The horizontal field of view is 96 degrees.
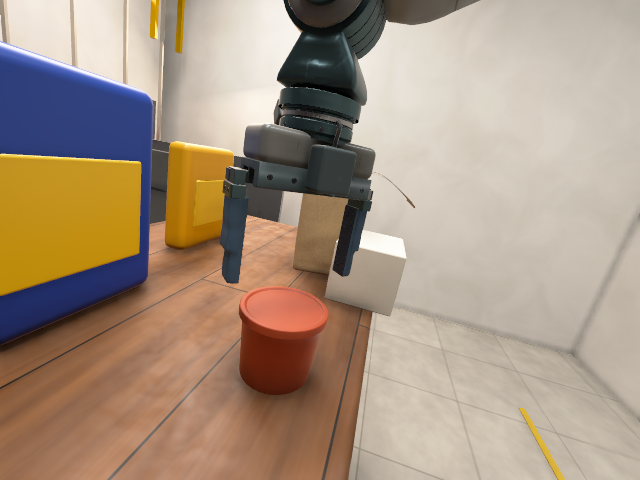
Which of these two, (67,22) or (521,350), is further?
(521,350)

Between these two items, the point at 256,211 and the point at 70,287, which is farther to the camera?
the point at 256,211

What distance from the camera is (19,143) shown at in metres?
0.257

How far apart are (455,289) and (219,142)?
225.1 cm

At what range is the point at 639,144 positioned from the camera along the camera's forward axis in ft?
5.877

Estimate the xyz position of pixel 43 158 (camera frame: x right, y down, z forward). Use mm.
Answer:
(-262, -77, 274)

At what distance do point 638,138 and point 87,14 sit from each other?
11.154 ft

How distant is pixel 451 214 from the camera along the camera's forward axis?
2131 millimetres

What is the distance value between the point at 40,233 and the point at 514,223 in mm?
2413

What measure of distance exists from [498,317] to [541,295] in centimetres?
32.8

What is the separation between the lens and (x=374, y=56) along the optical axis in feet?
6.671

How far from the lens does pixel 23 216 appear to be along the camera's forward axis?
0.885 feet

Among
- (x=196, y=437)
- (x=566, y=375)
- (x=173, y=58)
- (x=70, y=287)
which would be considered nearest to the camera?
(x=196, y=437)

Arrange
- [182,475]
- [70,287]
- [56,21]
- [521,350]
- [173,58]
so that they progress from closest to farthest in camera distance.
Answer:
1. [182,475]
2. [70,287]
3. [56,21]
4. [521,350]
5. [173,58]

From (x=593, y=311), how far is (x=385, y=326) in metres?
1.468

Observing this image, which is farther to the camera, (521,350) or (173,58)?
(173,58)

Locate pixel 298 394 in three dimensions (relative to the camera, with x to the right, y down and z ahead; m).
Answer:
(-0.022, 0.160, 0.300)

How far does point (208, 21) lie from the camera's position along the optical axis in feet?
7.392

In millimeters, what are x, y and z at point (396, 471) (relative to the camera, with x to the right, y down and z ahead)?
(277, 837, 1048)

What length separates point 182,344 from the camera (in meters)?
0.340

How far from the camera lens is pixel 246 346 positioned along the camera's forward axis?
0.948ft

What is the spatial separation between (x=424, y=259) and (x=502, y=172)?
2.628 feet

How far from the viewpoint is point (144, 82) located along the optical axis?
2164 mm
